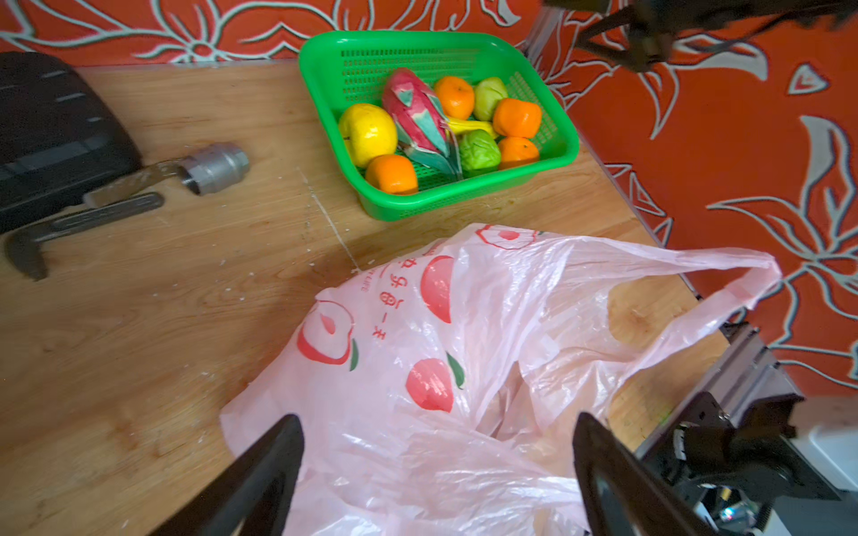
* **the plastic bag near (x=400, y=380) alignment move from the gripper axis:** Left 2.9 centimeters, down 11.7 centimeters
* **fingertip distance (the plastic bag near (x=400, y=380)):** 17.4 centimeters
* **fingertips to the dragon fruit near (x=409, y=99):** Left 3.3 centimeters, up 8.5 centimeters, forward 39.3 centimeters
